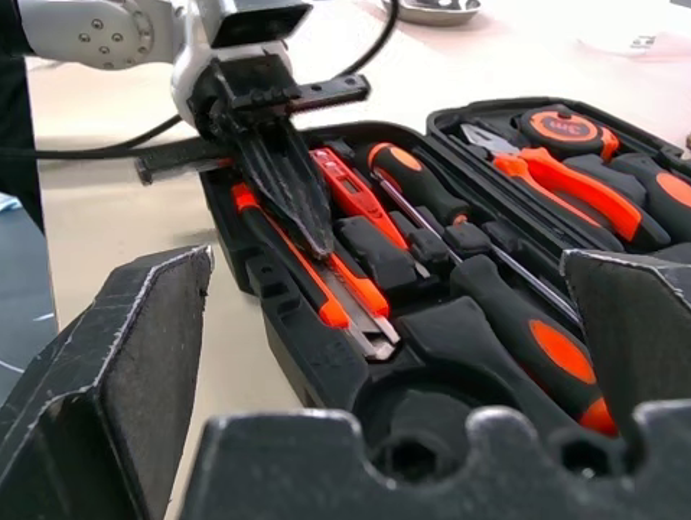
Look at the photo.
Query: Report the depth value at the spot at (x=54, y=275).
Result: 0.265 m.
Query: Where along the depth axis is the spot at (x=652, y=2), counting from the camera?
Result: 0.593 m.
Query: I'm trying to figure out how much farther back the spot at (x=248, y=25) is than the spot at (x=371, y=400). Any idea?
Result: 0.039 m.
Query: Can you tell how far the spot at (x=52, y=123) is from the camera?
Result: 0.394 m.
